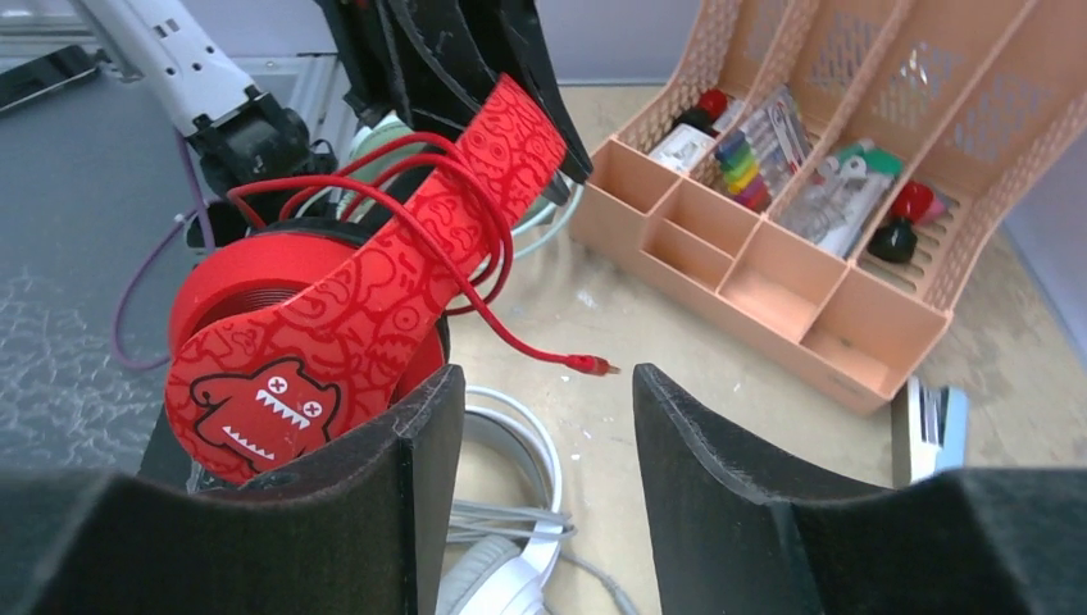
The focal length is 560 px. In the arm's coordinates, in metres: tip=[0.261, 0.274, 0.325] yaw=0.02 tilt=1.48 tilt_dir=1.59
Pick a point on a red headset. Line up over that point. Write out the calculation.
Red headset: pixel (307, 340)
Going straight down, the gripper lands at: (548, 556)
Error right in the image ≈ -0.065 m
Error up in the image ≈ 0.006 m
Image right, in the arm's axes = (cos(yaw), sin(yaw)) = (cos(0.02), sin(0.02)) = (1.000, 0.020)
Image up, in the arm's axes = (-sin(yaw), cos(yaw)) = (-0.020, 1.000)
Move = error right * image right + error up * image up = -0.065 * (1.000, 0.020) + 0.006 * (-0.020, 1.000) = (-0.065, 0.005) m
Target = tip + move = (0.261, 0.274) + (-0.065, 0.005) = (0.196, 0.279) m
Distance to move = sqrt((-0.065)^2 + 0.005^2) = 0.065 m
Lined up already (within 0.02 m)? 0.065 >= 0.02, so no
